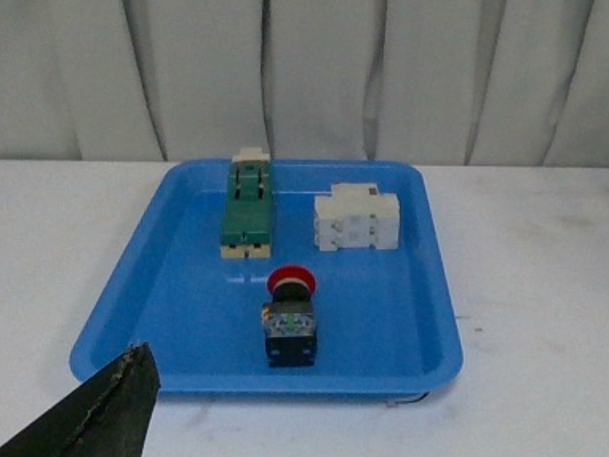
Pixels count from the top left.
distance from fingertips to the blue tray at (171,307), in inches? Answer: 17.6
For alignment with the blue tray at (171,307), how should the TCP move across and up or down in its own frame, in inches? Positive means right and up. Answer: [-5.9, -9.9]
